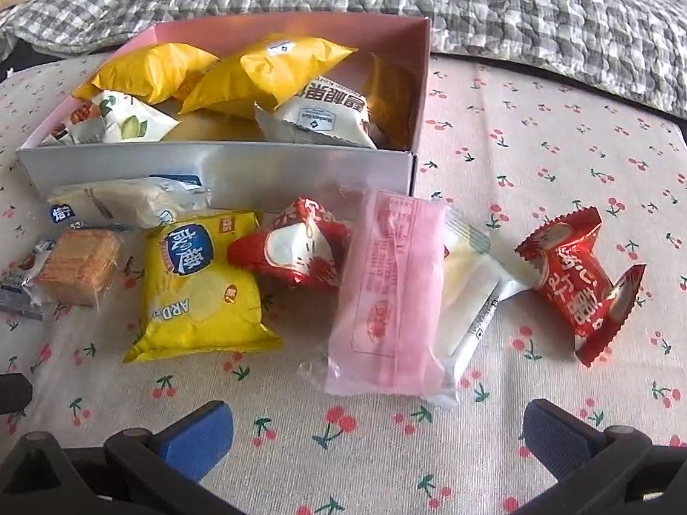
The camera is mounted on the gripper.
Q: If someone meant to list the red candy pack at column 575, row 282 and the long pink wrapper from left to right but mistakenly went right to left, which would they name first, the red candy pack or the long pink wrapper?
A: the red candy pack
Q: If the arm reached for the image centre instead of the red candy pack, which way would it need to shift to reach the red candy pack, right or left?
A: right
